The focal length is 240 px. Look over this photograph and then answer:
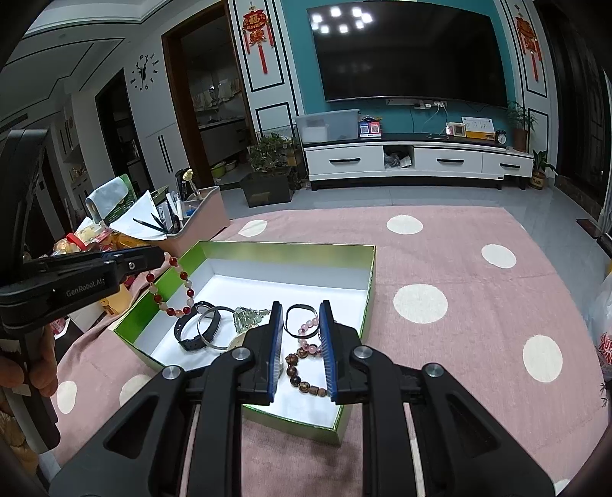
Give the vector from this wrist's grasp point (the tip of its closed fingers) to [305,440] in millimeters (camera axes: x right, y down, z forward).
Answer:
(1, 137, 32)

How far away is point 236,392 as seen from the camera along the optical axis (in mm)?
62

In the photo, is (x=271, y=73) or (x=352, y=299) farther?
(x=271, y=73)

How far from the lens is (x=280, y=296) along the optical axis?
328 millimetres

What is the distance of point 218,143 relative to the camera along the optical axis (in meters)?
3.02

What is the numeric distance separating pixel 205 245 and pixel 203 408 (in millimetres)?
339

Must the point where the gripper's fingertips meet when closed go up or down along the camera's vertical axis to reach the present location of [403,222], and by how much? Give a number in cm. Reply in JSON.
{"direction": "up", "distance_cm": 8.8}

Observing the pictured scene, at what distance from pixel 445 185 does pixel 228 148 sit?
9.877 ft

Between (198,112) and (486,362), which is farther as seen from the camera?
(198,112)

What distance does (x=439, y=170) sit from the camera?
1529mm

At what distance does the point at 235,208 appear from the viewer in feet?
6.46

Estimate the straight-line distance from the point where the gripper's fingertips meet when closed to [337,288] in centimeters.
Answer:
19.9

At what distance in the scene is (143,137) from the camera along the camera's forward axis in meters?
2.28

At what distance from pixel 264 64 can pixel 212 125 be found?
1546 millimetres

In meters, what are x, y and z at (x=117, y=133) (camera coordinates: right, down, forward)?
(-3.086, -1.915, 2.643)

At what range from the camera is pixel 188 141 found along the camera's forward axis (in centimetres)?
227.7

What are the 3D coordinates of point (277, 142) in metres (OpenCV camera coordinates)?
(-0.209, -0.888, 1.838)

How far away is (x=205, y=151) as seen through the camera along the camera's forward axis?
8.424ft

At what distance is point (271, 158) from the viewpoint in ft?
6.25

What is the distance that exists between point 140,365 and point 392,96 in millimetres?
2116

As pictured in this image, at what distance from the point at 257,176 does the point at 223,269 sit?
5.244 ft

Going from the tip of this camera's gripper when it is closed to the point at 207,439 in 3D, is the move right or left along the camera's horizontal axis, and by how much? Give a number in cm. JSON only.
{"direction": "left", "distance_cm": 2.5}

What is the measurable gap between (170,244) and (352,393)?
1.609 feet

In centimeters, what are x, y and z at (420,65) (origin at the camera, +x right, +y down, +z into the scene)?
(94.3, -146.5, 128.4)

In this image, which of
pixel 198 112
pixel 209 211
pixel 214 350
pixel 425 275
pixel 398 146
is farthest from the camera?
pixel 198 112

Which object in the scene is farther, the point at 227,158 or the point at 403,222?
the point at 227,158

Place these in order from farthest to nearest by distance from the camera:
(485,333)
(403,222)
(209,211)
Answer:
(209,211), (403,222), (485,333)
